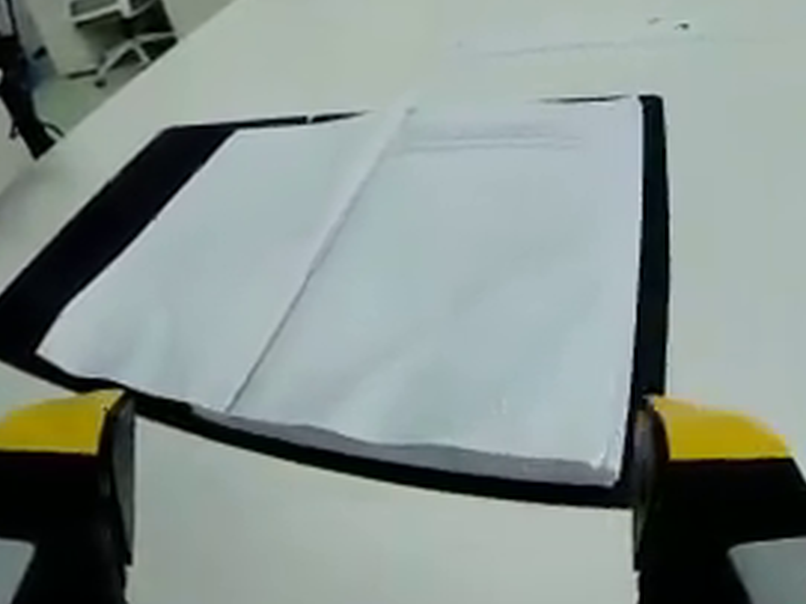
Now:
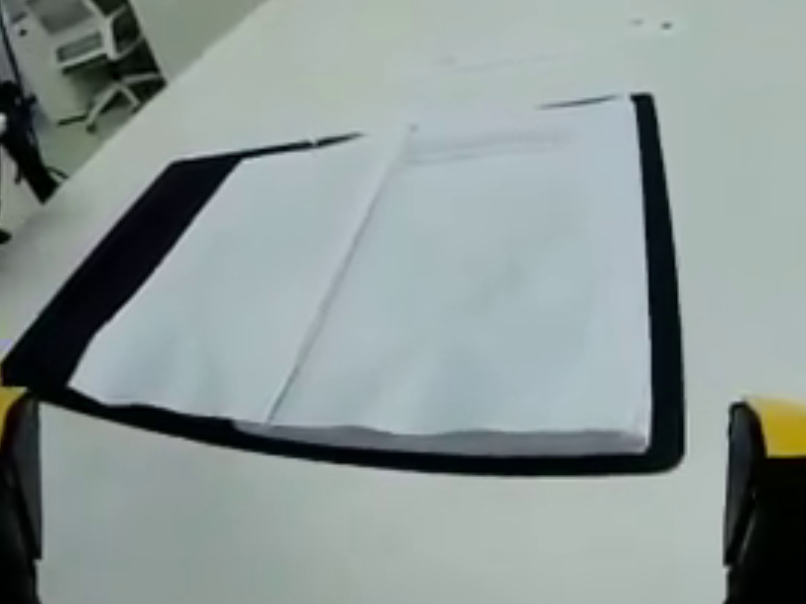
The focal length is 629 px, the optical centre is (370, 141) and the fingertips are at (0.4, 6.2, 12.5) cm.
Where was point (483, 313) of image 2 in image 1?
[463, 318]
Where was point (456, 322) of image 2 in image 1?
[434, 325]
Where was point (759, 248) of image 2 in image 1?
[758, 272]
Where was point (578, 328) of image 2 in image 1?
[561, 344]
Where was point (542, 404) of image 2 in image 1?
[514, 422]
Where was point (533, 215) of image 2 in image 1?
[526, 216]
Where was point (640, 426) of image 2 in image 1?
[612, 458]
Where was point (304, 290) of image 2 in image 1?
[281, 274]
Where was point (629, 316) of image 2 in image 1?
[614, 335]
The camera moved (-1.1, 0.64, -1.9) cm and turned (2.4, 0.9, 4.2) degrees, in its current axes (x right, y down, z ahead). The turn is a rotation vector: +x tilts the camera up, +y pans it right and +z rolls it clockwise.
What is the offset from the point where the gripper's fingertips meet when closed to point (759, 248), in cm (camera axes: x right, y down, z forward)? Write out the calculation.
In image 1: (758, 272)
Lens distortion: large, but it mostly cancels out here
With the camera's turn undone = (758, 272) rotated by (-2.4, -0.9, -4.2) degrees = (757, 270)
Parallax in y = 270 - 248 = 22 px
Pixels from centre = 270 - 141 = 129 px
Depth = (focal length × move down - pixels from centre × move ahead) / parallax = (629 × 0.64 - 129 × (-1.9)) / 22 = (402.56 - (-245.1)) / 22 = 647.66 / 22 = 29.4 cm
Right of the camera ≈ 21.3 cm
Down from the camera ≈ 5.9 cm
From the fingertips = (right, down, depth) - fingertips = (21.3, 5.9, 29.4) - (0.4, 6.2, 12.5) = (20.9, -0.3, 16.9) cm
If I closed now, would that point be between the fingertips? no
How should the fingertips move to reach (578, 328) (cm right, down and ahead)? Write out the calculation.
In image 1: (561, 344)
Lens distortion: large, but it mostly cancels out here
With the camera's turn undone = (561, 344) rotated by (-2.4, -0.9, -4.2) degrees = (568, 358)
Parallax in y = 358 - 328 = 30 px
Pixels from centre = 358 - 141 = 217 px
Depth = (focal length × move down - pixels from centre × move ahead) / parallax = (629 × 0.64 - 217 × (-1.9)) / 30 = (402.56 - (-412.3)) / 30 = 814.86 / 30 = 27.2 cm
Right of the camera ≈ 9.7 cm
Down from the camera ≈ 8.7 cm
From the fingertips = (right, down, depth) - fingertips = (9.7, 8.7, 27.2) - (0.4, 6.2, 12.5) = (9.3, 2.5, 14.7) cm
If I closed now, would that point be between the fingertips? no
